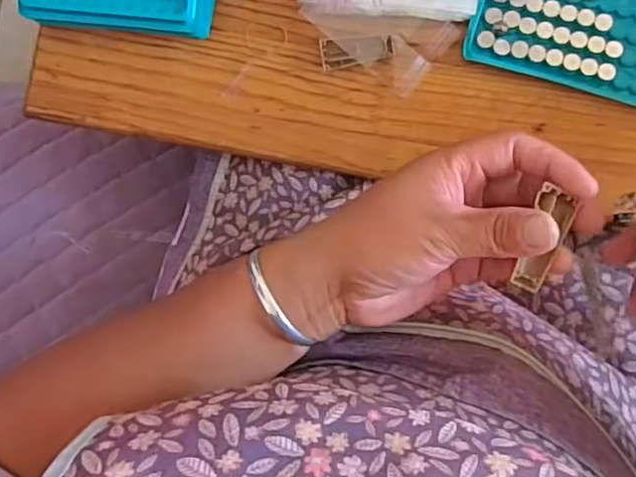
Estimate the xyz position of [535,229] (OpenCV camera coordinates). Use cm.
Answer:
(9.6, -0.4, 27.4)

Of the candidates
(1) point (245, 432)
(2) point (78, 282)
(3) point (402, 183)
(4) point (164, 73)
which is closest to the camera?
(1) point (245, 432)

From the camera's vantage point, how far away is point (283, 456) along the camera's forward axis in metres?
0.228

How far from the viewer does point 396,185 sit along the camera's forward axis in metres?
0.307

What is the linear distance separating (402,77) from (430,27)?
0.124 ft

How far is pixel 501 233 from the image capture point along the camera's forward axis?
283 millimetres

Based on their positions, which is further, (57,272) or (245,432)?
(57,272)

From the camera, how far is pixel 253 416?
244 millimetres

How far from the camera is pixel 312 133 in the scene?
0.435 m

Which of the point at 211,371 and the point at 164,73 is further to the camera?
the point at 164,73

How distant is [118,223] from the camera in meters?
0.553

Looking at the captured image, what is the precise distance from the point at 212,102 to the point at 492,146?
0.718 ft

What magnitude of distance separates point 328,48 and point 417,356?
216mm

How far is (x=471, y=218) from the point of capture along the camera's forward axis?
0.944 feet

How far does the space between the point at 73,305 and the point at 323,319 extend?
0.308 metres

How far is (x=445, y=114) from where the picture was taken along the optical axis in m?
0.421

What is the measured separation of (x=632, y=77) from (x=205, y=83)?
11.47 inches

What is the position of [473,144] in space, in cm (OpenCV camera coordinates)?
(7.7, -4.7, 30.6)

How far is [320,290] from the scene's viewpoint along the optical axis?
309 mm

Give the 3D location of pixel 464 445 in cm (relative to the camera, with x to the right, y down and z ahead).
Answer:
(5.5, 7.6, 23.8)

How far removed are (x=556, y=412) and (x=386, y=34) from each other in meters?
0.257

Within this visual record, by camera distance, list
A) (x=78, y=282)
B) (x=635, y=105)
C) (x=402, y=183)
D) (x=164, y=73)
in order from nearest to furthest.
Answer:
(x=402, y=183), (x=635, y=105), (x=164, y=73), (x=78, y=282)
